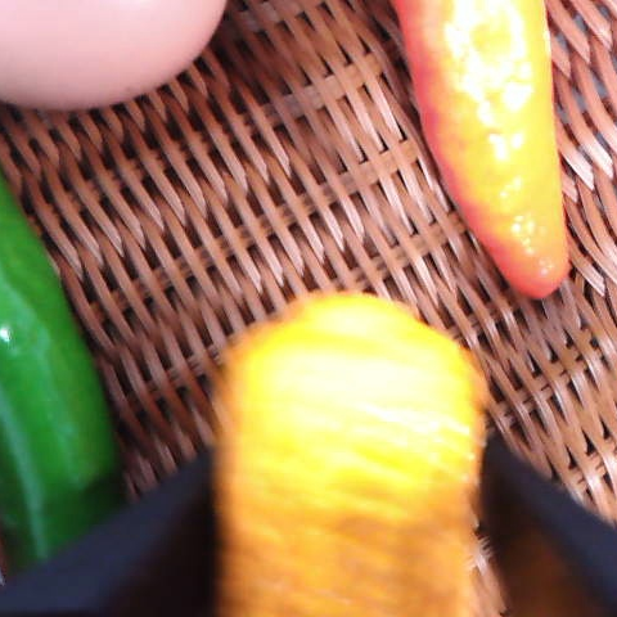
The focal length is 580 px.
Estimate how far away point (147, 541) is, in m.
0.08
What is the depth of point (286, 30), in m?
0.14
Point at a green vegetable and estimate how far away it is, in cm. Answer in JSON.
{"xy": [5, 348], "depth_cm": 11.1}
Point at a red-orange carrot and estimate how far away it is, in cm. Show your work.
Position in the image: (489, 127)
Edges: (431, 152), (556, 141)
Size in the image = √((556 − 431)² + (152 − 141)²) = 125 px
Real size ≈ 2.6 cm
Distance = focal length × real size ÷ size in the image = 580 × 2.6 ÷ 125 = 12.1 cm
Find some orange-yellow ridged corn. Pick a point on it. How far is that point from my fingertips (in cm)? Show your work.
Where the fingertips would meet: pixel (360, 449), depth ≈ 12.3 cm
Orange-yellow ridged corn: pixel (346, 451), depth ≈ 9.0 cm
Ahead = object depth − fingertip depth = 9.0 − 12.3 = -3.3 cm
Right of the fingertips ≈ -0.2 cm
Down from the fingertips ≈ -0.8 cm
Distance = √(ahead² + right² + down²) = √((-3.3)² + (-0.2)² + (-0.8)²) = 3.4 cm
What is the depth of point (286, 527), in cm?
8.9
